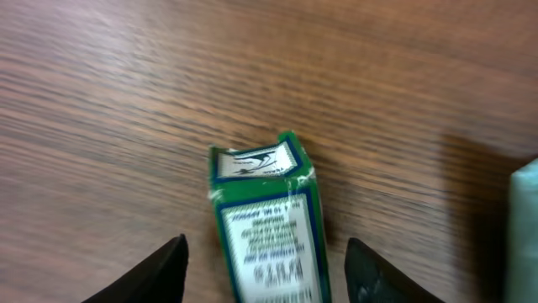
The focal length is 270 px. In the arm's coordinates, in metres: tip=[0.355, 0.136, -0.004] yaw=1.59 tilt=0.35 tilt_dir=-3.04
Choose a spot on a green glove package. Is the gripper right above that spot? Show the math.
Green glove package: pixel (264, 196)
Where the gripper would land: (265, 250)
Offset right in the picture ≈ 0.000 m
Offset up in the picture ≈ 0.025 m
Picture right, in the arm's axes = (cos(yaw), sin(yaw)) = (cos(1.59), sin(1.59)) = (-0.019, 1.000)
Picture up, in the arm's axes = (-sin(yaw), cos(yaw)) = (-1.000, -0.019)
Move = offset right × picture right + offset up × picture up = 0.000 × (-0.019, 1.000) + 0.025 × (-1.000, -0.019) = (-0.025, 0.000) m
Goal = tip + move = (0.355, 0.136) + (-0.025, 0.000) = (0.330, 0.136) m
Distance to move = √((-0.025)² + 0.000²) = 0.025 m
Lined up (within 0.02 m)? 0.025 ≥ 0.02, so no
